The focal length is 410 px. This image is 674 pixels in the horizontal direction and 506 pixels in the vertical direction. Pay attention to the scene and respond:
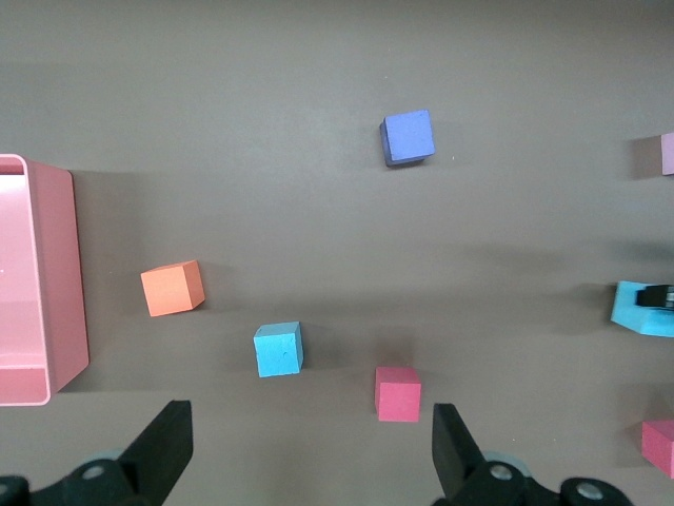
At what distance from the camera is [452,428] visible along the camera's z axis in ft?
0.420

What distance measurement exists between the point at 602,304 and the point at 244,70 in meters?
0.647

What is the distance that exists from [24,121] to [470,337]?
2.408ft

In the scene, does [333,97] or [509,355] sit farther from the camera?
[509,355]

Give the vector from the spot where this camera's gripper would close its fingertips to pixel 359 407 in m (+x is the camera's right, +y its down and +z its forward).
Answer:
(0.041, 0.176, 0.485)

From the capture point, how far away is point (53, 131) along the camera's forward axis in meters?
0.585

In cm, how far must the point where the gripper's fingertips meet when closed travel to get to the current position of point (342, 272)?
45.8

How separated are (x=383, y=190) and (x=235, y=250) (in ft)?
0.785

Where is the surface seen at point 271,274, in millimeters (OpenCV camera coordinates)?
(-104, 26, 619)

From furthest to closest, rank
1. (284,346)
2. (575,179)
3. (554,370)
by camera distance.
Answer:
(554,370) → (575,179) → (284,346)

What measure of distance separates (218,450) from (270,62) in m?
0.601

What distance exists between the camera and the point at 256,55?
22.72 inches

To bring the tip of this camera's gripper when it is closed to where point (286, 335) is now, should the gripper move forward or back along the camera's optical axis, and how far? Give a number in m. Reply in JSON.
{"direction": "forward", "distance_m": 0.403}

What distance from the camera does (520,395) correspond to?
651 millimetres

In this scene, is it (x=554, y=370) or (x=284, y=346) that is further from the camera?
(x=554, y=370)

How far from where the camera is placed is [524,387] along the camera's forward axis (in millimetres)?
650

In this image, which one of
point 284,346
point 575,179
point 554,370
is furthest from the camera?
point 554,370

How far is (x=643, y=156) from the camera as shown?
1.984 ft

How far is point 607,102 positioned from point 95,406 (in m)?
0.908

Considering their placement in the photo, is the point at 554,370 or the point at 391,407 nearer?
the point at 391,407

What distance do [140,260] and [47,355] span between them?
0.170 meters

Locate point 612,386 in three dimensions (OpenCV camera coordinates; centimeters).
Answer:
(43.9, 20.8, 65.2)

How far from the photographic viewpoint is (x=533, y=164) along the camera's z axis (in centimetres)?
60.4

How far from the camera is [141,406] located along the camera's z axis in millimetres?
642

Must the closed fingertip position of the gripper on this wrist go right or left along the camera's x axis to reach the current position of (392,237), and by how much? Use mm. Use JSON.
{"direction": "right", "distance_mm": 88}

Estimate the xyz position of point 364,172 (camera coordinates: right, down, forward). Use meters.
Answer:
(0.036, -0.125, 0.601)

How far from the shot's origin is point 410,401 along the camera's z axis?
584 millimetres
